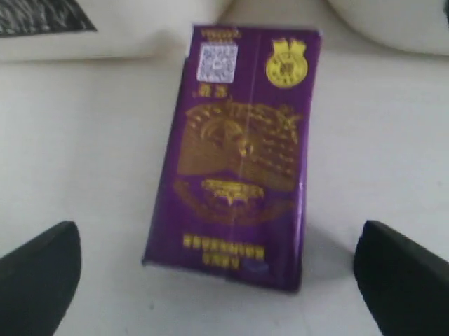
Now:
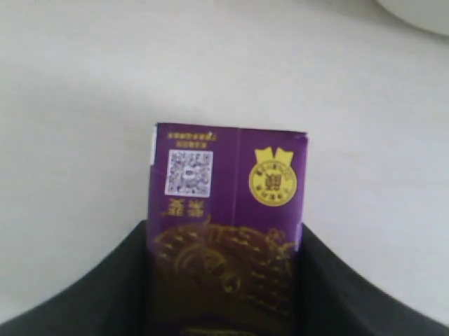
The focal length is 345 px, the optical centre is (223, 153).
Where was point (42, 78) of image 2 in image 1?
[71, 148]
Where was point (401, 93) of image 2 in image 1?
[416, 111]
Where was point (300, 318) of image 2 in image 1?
on the gripper
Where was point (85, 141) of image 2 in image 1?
[110, 199]
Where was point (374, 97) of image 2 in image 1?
[388, 119]
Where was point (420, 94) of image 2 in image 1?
[437, 109]
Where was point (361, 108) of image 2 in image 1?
[378, 132]
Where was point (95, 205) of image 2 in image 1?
[120, 263]
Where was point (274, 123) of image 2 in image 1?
hidden
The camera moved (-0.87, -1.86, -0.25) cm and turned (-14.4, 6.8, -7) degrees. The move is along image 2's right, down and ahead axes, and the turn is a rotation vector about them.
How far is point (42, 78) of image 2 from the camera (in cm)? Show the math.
Match in image 1: (71, 148)
Lens distortion: small
With the camera's turn undone = (71, 148) rotated by (14.4, -6.8, 7) degrees = (18, 32)
Parallax in y = 32 - 78 = -46 px
Pixels from centre = 32 - 153 = -121 px
Depth = (focal length * move down - pixels from centre * move ahead) / parallax = (345 * (-1.86) - (-121) * (-0.25)) / (-46) = (-641.7 - 30.25) / (-46) = -671.95 / (-46) = 14.6 cm
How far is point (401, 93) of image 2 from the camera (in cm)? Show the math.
Match in image 1: (416, 111)
Lens distortion: small
With the camera's turn undone = (416, 111) rotated by (14.4, -6.8, 7) degrees = (383, 46)
Parallax in y = 46 - 93 = -47 px
Pixels from centre = 46 - 153 = -107 px
Depth = (focal length * move down - pixels from centre * move ahead) / parallax = (345 * (-1.86) - (-107) * (-0.25)) / (-47) = (-641.7 - 26.75) / (-47) = -668.45 / (-47) = 14.2 cm
